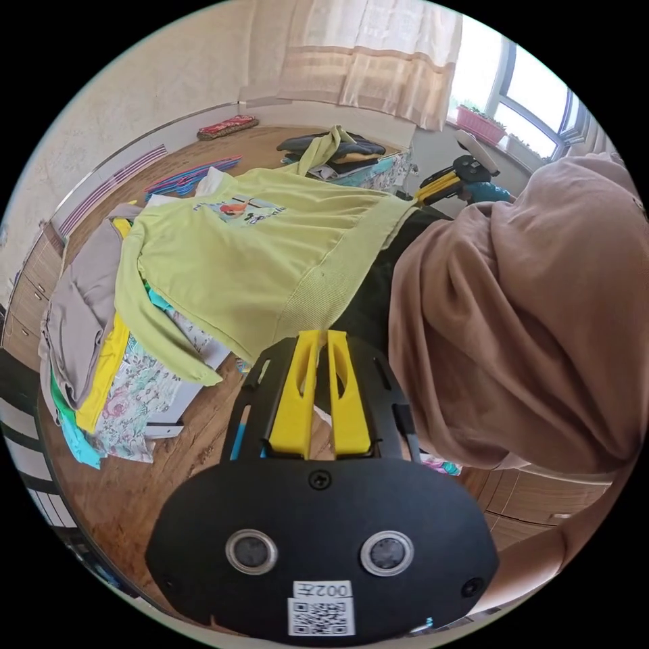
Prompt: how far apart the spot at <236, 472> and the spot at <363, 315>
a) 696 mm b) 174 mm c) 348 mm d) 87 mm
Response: b) 174 mm

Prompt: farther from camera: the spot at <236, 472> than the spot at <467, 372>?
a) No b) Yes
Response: a) No

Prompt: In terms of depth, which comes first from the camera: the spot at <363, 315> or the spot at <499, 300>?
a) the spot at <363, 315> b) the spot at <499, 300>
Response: b) the spot at <499, 300>

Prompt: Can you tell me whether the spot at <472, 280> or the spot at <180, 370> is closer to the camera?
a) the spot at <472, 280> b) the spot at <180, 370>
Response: a) the spot at <472, 280>

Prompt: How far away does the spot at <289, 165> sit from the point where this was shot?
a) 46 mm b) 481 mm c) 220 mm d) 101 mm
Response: b) 481 mm

